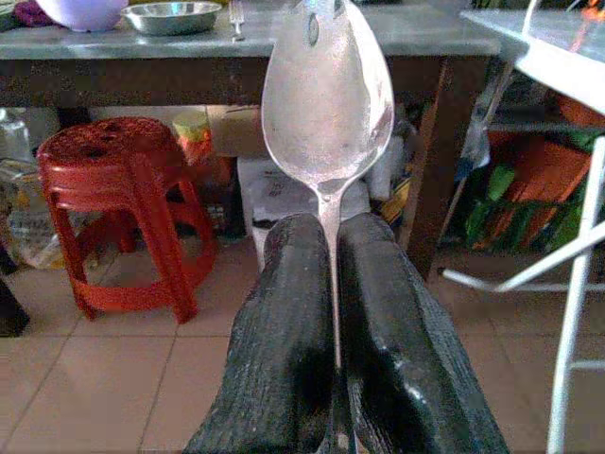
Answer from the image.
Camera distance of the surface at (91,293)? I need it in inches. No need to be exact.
37 in
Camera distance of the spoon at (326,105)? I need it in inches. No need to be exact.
5 in
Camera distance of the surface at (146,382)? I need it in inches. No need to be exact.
35 in
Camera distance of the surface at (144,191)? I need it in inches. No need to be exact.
32 in
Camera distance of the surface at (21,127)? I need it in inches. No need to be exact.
42 in
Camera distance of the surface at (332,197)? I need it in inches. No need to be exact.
5 in
